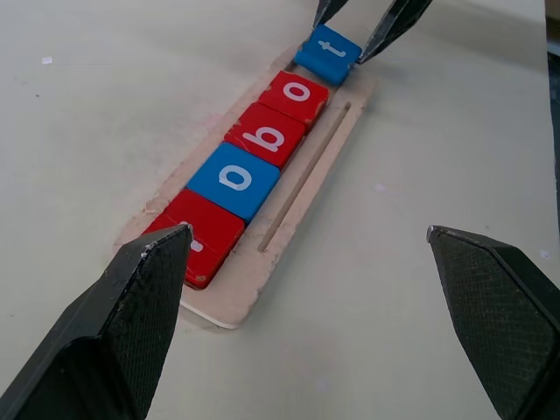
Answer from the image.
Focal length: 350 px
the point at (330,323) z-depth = 136 mm
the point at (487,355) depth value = 76 mm
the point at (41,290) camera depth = 124 mm
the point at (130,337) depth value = 64 mm
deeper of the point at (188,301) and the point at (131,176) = The point at (131,176)
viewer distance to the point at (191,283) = 128 mm
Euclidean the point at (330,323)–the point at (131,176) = 108 mm
